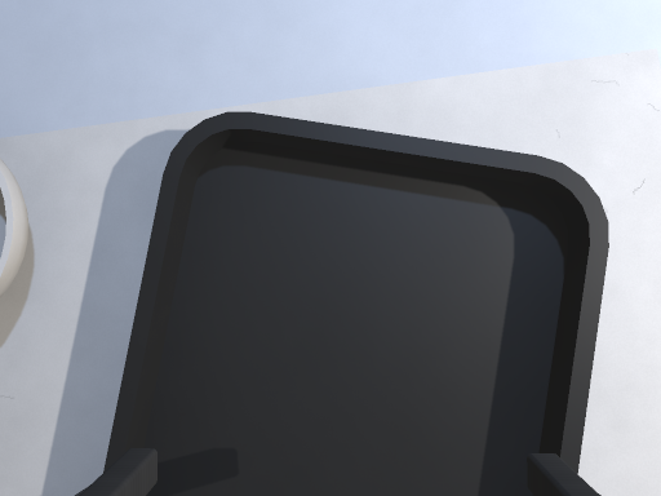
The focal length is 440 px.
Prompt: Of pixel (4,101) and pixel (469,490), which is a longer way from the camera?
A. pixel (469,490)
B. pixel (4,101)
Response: B.

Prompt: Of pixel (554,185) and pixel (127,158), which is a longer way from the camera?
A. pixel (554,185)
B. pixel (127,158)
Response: B.

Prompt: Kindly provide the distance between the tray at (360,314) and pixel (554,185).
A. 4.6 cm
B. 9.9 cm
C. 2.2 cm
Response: B.

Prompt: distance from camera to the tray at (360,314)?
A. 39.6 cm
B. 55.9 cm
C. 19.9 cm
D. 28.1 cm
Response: C.

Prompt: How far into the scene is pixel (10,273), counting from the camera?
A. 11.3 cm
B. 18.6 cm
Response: B.

